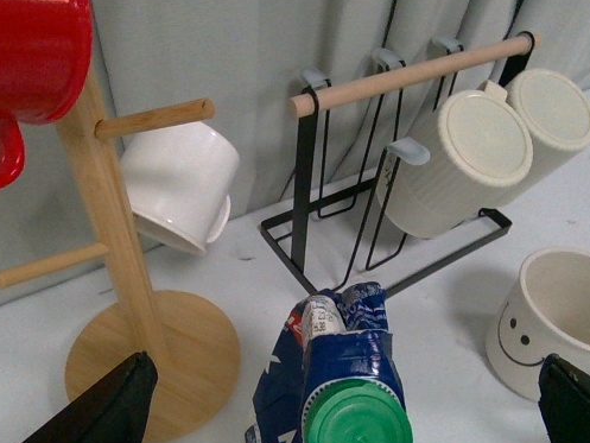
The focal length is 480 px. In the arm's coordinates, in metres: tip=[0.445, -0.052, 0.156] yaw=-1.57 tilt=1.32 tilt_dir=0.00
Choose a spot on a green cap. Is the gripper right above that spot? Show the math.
Green cap: at (356, 441)
Going straight down, the gripper lands at: (320, 436)
Error right in the picture ≈ 0.010 m
Error up in the picture ≈ -0.001 m
Picture right, in the arm's axes = (cos(yaw), sin(yaw)) = (cos(-1.57), sin(-1.57)) = (0.001, -1.000)
Picture up, in the arm's axes = (-sin(yaw), cos(yaw)) = (1.000, 0.001)
Move = error right × picture right + error up × picture up = 0.010 × (0.001, -1.000) + (-0.001) × (1.000, 0.001) = (-0.001, -0.010) m
Goal = tip + move = (0.445, -0.052) + (-0.001, -0.010) = (0.444, -0.062) m
Length of the move = √((-0.001)² + (-0.010)²) = 0.010 m
Lined up (within 0.02 m)? 0.010 < 0.02, so yes
